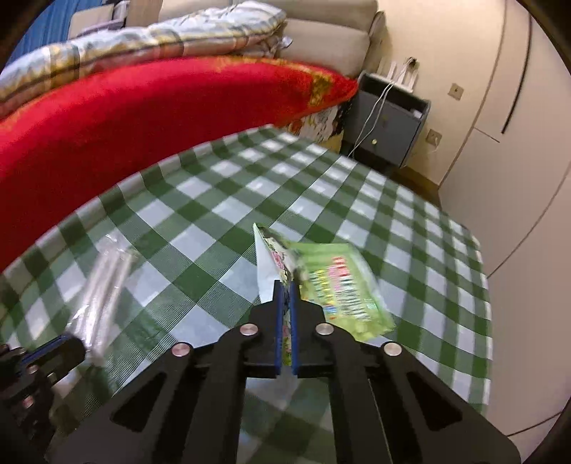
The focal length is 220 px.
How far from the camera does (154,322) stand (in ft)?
0.420

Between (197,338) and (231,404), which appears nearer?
(231,404)

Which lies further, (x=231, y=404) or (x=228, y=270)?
(x=228, y=270)

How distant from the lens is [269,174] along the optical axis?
284 mm

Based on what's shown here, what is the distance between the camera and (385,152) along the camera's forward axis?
2.907 ft

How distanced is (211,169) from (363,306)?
23.9 cm

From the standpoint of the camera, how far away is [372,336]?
0.502ft

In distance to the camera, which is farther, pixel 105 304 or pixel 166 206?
pixel 166 206

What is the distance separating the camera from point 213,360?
0.062 m

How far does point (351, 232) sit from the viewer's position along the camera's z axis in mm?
238

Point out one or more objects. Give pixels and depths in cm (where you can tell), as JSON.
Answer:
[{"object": "striped quilt", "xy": [142, 39]}, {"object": "clear wrapper", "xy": [104, 285]}, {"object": "crumpled green snack packet", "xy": [342, 285], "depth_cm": 18.0}]

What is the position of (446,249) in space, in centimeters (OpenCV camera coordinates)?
(23.9, 2.2, 25.9)

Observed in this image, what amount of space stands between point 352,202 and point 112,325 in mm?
295

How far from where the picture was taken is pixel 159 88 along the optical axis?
0.190m

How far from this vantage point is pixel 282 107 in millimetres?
427

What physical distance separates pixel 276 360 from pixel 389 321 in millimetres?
141

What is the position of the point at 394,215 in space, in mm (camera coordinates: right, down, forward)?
(154, -27, 283)

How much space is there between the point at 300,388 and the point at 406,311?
4.87 inches
